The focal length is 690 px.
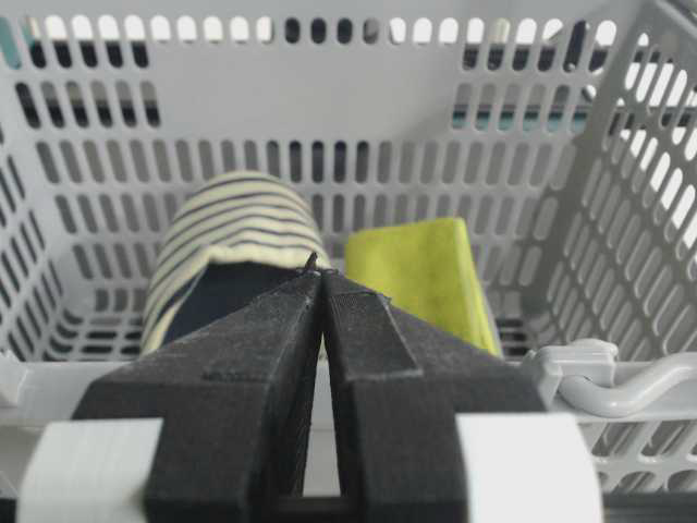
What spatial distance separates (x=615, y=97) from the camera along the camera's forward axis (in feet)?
1.38

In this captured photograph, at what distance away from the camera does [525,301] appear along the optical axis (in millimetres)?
543

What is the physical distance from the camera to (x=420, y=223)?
440mm

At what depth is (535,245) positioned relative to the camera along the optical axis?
0.53m

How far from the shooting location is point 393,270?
1.408ft

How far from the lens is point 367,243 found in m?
0.45

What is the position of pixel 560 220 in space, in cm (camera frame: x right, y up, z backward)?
(16.4, 2.7, -50.7)

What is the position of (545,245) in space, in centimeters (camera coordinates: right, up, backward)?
(15.7, 0.9, -52.0)

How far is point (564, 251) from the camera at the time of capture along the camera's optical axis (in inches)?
20.06

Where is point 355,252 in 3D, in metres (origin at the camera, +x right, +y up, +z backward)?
(0.013, 0.003, -0.447)

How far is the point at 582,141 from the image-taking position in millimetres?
462

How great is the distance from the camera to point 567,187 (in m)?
0.48
